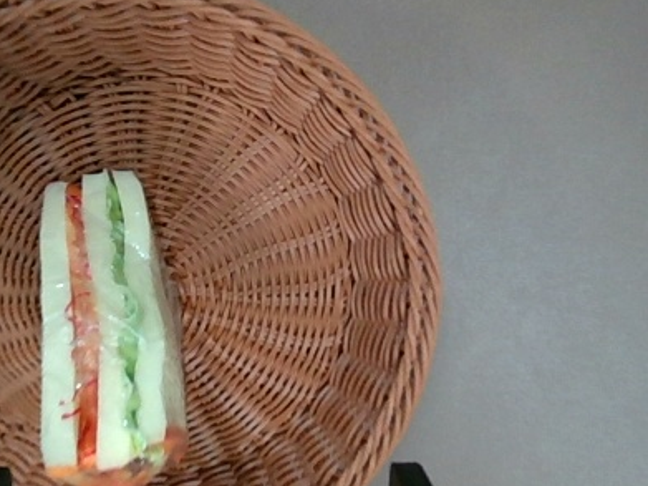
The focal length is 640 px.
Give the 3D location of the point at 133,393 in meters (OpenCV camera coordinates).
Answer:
(-0.071, 0.056, 0.234)

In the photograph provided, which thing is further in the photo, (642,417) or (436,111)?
(642,417)

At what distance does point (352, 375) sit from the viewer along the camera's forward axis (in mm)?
332

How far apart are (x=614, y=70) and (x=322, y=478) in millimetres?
252

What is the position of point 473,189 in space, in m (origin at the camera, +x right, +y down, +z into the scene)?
(0.077, -0.027, 0.342)

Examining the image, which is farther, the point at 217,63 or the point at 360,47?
the point at 360,47

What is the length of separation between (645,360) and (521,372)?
6.8 cm

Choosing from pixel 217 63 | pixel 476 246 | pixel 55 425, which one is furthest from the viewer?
pixel 476 246

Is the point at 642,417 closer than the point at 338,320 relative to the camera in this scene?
No

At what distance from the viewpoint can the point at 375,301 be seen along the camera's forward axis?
32.1 centimetres

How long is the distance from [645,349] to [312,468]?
193 mm

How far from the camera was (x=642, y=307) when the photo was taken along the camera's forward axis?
356mm

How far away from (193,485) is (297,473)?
0.063 m

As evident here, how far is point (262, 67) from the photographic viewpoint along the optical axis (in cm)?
29.0

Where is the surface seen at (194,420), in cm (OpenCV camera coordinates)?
(-7.0, 9.6, 33.9)

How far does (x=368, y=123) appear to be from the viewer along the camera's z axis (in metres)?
0.282

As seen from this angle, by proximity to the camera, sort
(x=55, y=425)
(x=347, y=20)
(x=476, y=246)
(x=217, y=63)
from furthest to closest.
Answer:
(x=476, y=246) → (x=347, y=20) → (x=217, y=63) → (x=55, y=425)

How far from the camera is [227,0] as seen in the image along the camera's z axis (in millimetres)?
272

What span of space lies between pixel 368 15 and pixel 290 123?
0.222 feet

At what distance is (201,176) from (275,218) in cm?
4.3

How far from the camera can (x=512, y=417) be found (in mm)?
363

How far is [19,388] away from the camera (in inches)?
13.12

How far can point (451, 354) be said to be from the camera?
14.01 inches
